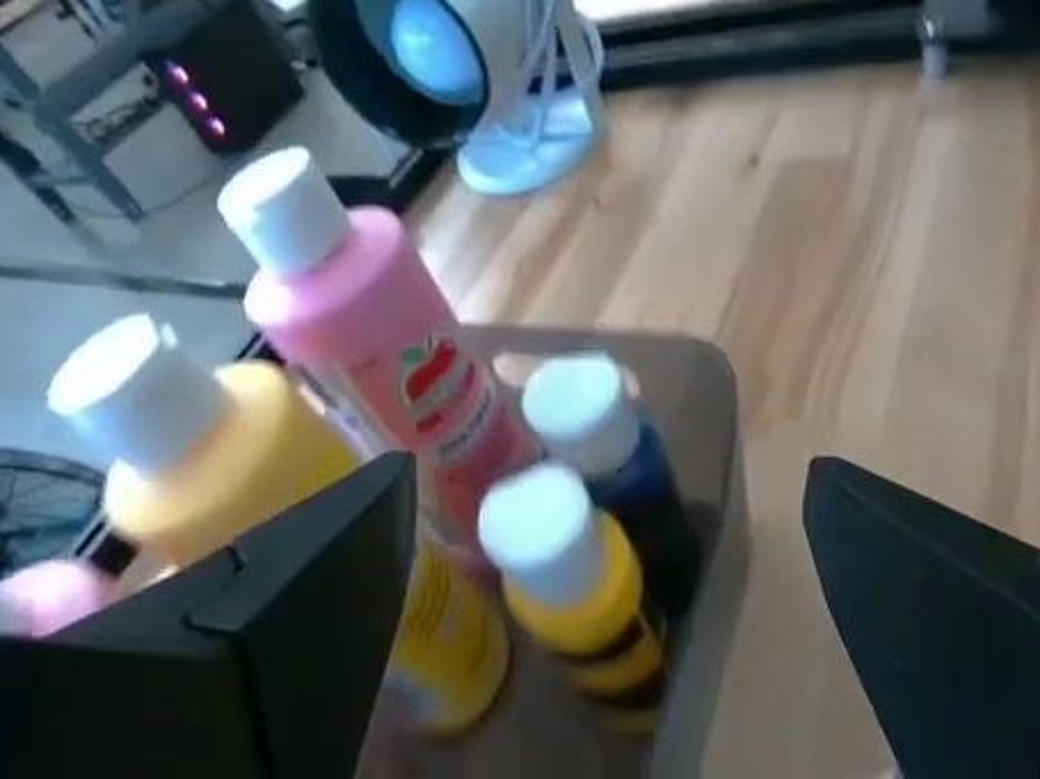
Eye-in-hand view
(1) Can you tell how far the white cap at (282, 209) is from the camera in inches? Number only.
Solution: 7.3
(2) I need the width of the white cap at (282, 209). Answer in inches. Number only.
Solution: 1.1
